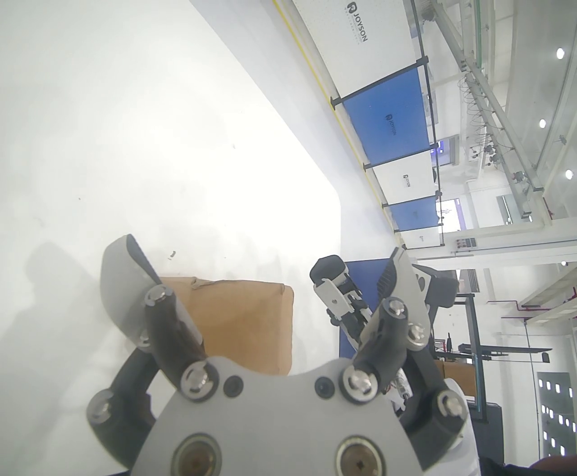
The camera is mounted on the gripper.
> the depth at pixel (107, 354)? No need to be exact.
0.2 m
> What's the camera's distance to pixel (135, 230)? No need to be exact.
0.2 m
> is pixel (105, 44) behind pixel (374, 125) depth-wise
no
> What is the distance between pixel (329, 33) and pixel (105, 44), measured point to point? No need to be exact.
3.0 m
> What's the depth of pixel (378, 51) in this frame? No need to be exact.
2.3 m
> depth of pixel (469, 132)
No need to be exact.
5.0 m
